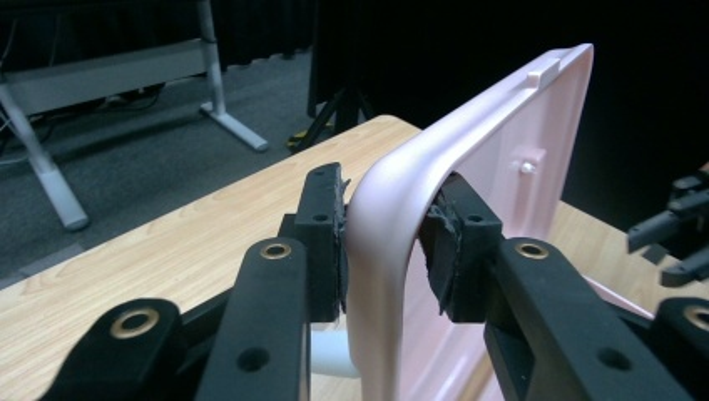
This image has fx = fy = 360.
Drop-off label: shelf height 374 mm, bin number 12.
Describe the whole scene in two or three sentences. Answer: A black two-fingered gripper is at the edge of a pale pink plastic panel that stands upright over a light wood tabletop. Another dark gripper-like device is partly visible at the right edge. Behind the table are a dark carpet, the pale legs of another table and black curtains or cloth.
How far away does the point at (37, 366) sit from the point where this was shot, in centimeters? Answer: About 31 centimetres.
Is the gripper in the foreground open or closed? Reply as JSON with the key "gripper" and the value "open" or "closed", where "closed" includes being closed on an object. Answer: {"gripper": "closed"}
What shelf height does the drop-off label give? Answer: The label gives a shelf height of 374 mm.
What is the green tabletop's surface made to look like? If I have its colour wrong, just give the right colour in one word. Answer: Tan
How far away from the viewer does the lid at (380, 251) sit, in centimeters? Answer: About 9 centimetres.
